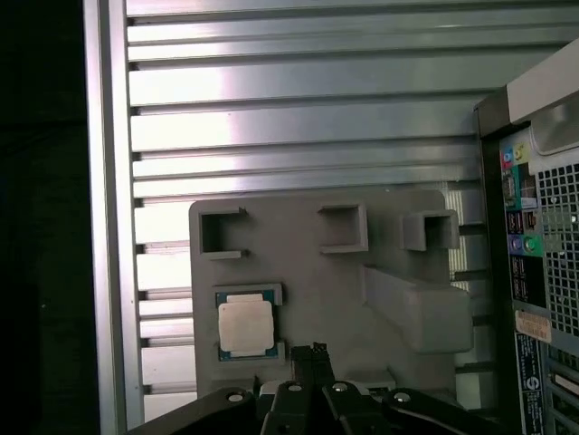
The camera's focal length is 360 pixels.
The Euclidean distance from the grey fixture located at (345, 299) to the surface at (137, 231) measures 0.186 meters.
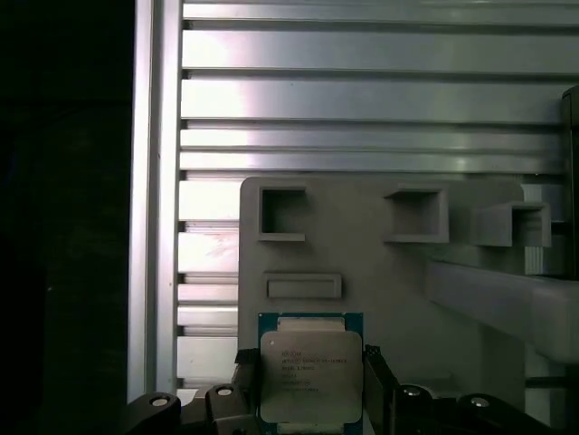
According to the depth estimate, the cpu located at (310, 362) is 0.148 meters from the camera.
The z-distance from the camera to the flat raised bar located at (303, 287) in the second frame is 0.260 meters.
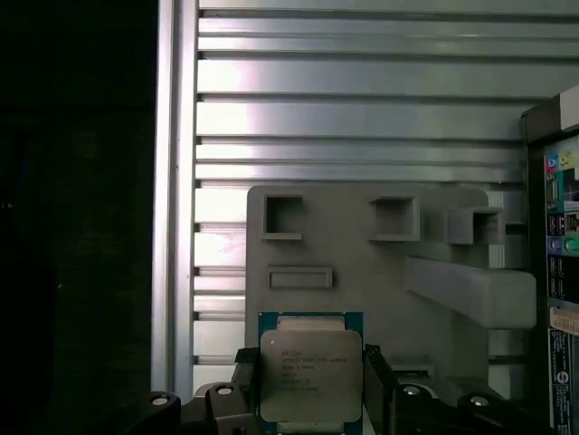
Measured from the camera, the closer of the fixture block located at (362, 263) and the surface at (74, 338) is the fixture block located at (362, 263).
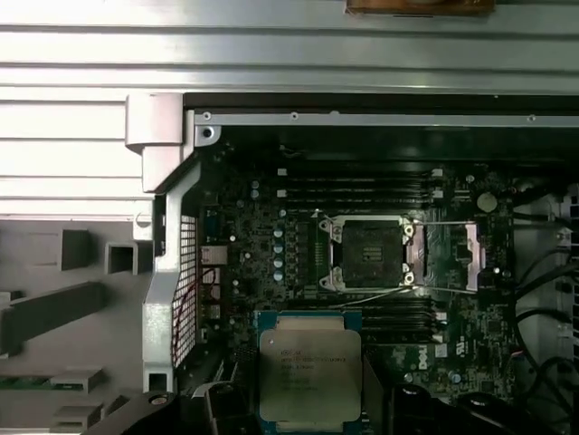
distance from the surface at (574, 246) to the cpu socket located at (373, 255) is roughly 0.206 meters
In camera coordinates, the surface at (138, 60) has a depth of 0.376 meters.
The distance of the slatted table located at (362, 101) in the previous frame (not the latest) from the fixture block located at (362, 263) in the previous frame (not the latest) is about 0.149 meters.
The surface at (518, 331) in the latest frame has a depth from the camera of 0.344 meters.
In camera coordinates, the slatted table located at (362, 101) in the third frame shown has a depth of 0.331 meters.
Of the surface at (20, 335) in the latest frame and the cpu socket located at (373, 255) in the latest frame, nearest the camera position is the surface at (20, 335) in the latest frame.
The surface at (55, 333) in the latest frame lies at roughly 0.359 meters from the camera.
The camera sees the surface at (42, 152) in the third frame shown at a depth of 1.149 meters.
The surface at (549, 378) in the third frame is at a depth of 0.308 meters.
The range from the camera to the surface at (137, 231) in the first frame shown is 0.308 meters.
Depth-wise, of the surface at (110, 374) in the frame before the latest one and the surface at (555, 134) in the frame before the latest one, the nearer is the surface at (555, 134) in the frame before the latest one.
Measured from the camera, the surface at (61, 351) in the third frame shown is 1.125 meters away.
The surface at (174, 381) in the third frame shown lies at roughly 0.322 meters from the camera.
